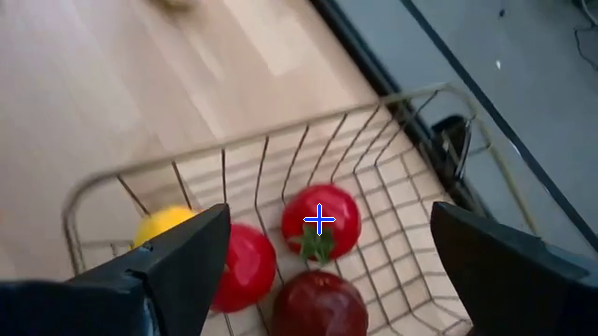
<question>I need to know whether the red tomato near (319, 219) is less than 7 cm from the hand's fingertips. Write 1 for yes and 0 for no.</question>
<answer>0</answer>
